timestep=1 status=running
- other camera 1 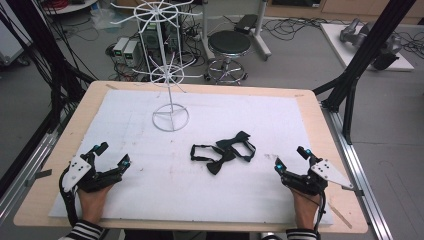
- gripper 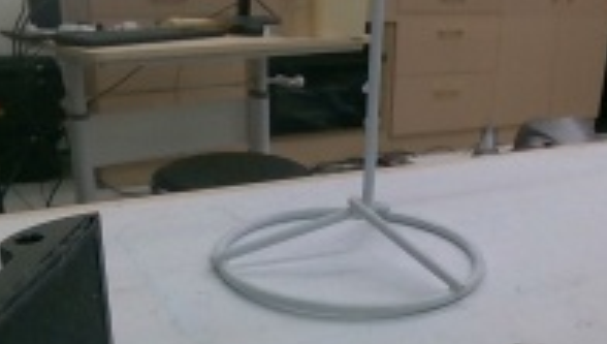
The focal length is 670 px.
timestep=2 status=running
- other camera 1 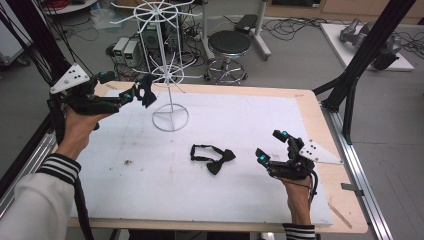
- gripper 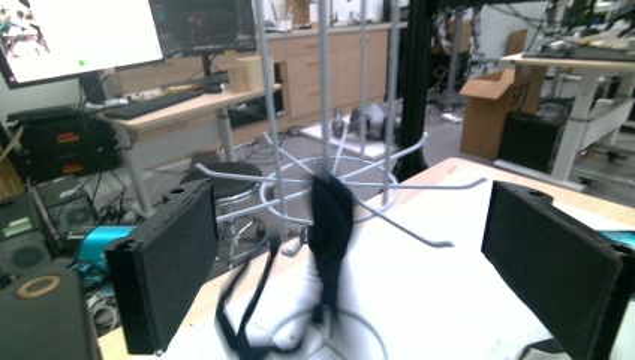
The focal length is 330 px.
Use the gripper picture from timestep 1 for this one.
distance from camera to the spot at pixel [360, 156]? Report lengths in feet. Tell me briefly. 9.9 ft from the camera.
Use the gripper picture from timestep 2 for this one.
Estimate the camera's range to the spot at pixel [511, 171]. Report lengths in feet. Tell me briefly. I'd estimate 6.6 ft.
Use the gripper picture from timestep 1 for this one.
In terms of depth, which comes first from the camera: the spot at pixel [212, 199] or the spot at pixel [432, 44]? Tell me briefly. The spot at pixel [212, 199] is the nearer one.
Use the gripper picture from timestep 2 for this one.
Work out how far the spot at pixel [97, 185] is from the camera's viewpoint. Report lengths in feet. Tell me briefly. Roughly 7.1 ft from the viewpoint.
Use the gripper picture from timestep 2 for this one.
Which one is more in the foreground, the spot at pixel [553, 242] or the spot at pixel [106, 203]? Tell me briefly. It's the spot at pixel [553, 242].
